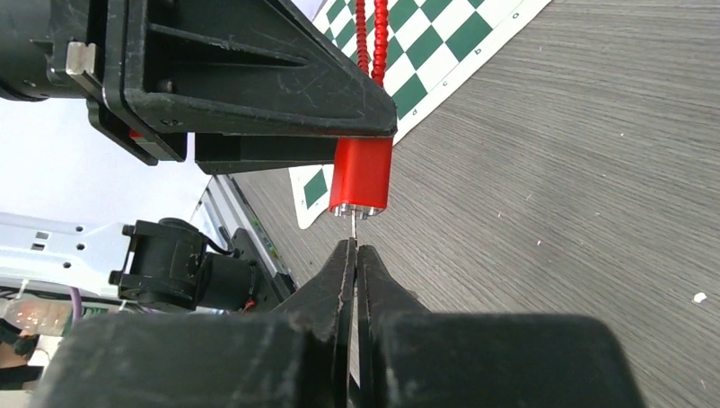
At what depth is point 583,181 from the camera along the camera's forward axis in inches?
9.14

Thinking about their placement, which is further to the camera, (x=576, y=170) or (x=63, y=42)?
(x=576, y=170)

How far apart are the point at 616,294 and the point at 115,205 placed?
71.0 centimetres

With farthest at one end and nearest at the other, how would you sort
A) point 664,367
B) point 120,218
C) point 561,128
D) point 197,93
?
point 120,218, point 561,128, point 664,367, point 197,93

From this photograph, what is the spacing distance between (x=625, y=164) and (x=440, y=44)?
0.21 meters

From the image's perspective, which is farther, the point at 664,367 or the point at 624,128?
the point at 624,128

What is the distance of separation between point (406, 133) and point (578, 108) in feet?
0.49

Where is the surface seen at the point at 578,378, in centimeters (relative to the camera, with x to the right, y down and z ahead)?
(1.8, 1.4, 3.1)

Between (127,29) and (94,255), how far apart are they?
317 mm

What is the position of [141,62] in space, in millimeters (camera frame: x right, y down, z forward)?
(-60, -38, 106)

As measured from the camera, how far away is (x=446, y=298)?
0.908ft

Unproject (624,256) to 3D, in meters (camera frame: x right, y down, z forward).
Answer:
(0.142, 0.028, 0.204)

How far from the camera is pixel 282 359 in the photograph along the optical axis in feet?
0.12

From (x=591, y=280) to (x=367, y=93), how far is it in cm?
16.9

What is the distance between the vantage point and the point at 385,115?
5.21 inches

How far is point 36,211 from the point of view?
23.40 inches

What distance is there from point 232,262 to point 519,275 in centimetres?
32.0

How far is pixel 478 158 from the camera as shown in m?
0.29

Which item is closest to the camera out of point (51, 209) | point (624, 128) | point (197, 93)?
point (197, 93)

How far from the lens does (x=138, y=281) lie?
358mm

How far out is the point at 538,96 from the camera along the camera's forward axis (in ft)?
0.90

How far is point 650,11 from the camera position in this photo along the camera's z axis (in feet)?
0.77

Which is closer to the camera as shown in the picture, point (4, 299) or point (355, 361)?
point (355, 361)
